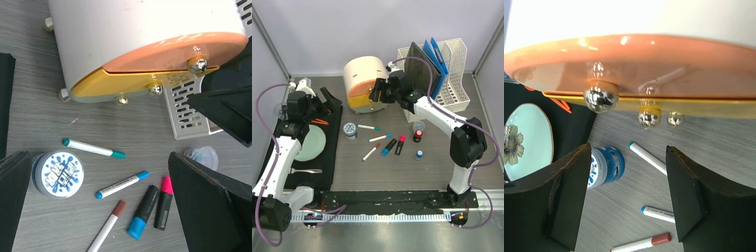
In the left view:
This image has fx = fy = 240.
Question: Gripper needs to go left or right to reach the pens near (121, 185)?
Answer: right

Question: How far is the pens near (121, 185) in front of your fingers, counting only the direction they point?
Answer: approx. 11.4 centimetres

